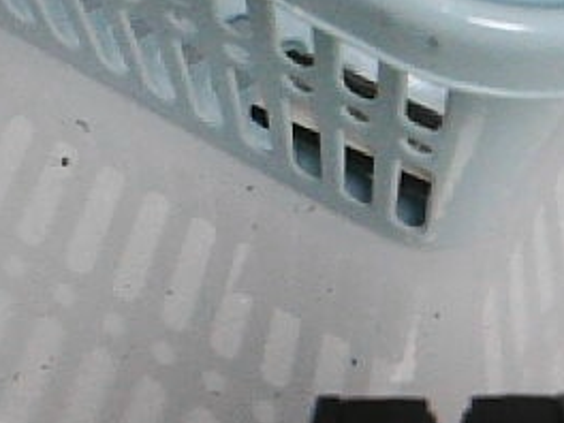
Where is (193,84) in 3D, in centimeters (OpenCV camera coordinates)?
(-2.8, -4.1, 35.0)

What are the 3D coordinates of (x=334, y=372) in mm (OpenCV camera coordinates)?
(18, 54, 354)

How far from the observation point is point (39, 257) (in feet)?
1.223

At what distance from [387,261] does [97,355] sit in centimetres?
10.1

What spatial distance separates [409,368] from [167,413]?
80mm

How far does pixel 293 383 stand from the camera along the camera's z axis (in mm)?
353

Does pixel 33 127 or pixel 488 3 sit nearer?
pixel 488 3

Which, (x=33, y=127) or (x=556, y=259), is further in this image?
(x=33, y=127)

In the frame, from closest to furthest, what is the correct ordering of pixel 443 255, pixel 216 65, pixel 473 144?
pixel 473 144 → pixel 216 65 → pixel 443 255

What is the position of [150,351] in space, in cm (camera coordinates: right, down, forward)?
(-4.3, 4.6, 35.8)

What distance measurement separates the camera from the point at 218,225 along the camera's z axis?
0.377 m

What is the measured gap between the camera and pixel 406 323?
36.0 cm

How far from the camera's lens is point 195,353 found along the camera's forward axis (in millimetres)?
358

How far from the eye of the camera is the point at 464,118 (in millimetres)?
257

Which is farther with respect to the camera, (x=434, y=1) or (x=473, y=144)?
(x=473, y=144)

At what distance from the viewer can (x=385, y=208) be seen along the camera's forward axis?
13.45 inches

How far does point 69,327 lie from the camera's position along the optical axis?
0.362 m

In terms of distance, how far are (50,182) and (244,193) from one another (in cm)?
6.7

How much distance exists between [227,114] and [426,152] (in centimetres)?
8.3

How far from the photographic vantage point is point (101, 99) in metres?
0.398

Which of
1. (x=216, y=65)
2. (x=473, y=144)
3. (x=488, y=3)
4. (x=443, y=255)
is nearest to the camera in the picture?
(x=488, y=3)

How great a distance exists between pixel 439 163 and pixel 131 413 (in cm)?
13.5

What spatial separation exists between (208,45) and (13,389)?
13.1 cm
